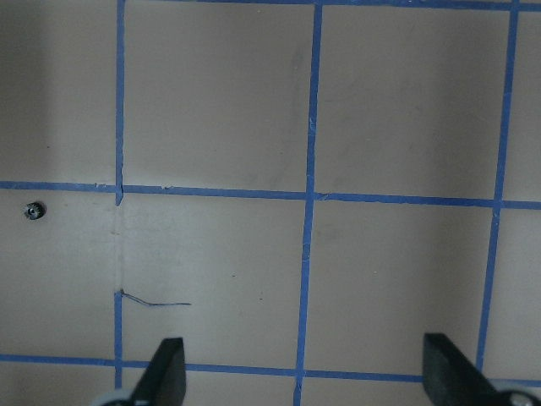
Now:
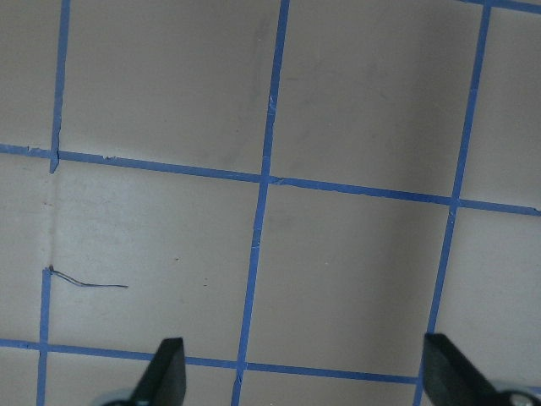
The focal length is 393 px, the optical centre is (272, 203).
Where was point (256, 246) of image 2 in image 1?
[306, 259]
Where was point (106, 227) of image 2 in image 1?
[168, 250]
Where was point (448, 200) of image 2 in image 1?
[491, 202]
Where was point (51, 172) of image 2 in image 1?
[117, 204]
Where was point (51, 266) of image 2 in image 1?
[121, 289]
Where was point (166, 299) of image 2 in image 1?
[226, 313]
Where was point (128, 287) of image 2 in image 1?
[190, 304]
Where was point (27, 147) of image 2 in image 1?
[95, 184]
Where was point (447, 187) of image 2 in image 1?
[489, 190]
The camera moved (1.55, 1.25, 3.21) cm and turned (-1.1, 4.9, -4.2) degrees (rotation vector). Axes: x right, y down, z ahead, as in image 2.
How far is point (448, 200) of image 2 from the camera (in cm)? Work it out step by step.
Match in image 1: (491, 202)
Lens distortion: small
With the camera's turn undone = (491, 202) rotated by (1.1, -4.9, 4.2) degrees = (449, 209)
Shift in y = 209 − 200 = 9 px, too small to triangulate
Depth ≈ 49.2 cm
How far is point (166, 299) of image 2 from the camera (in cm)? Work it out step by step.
Match in image 1: (226, 313)
Lens distortion: small
With the camera's turn undone = (226, 313) rotated by (1.1, -4.9, 4.2) degrees = (184, 302)
Shift in x = 184 − 166 = 18 px
Pixels from centre = 184 − 272 = -88 px
Depth = (focal length × move right − pixels from centre × move ahead) / shift = (393 × 1.55 − (-88) × 3.21) / 18 = (609.15 − (-282.48)) / 18 = 891.63 / 18 = 49.5 cm
